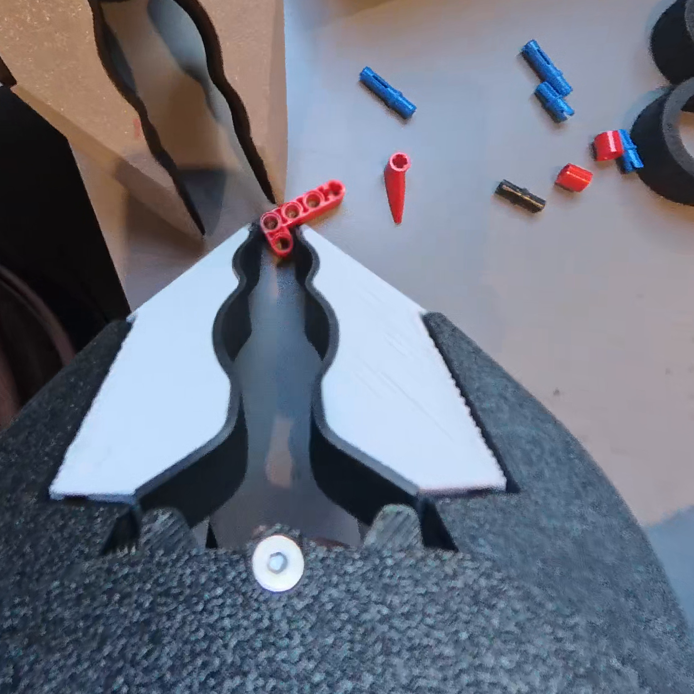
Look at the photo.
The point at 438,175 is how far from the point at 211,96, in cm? around 9 cm
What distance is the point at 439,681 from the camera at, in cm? around 5 cm
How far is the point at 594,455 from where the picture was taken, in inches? around 6 in
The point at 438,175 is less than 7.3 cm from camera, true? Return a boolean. false
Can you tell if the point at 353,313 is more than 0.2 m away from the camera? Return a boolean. false
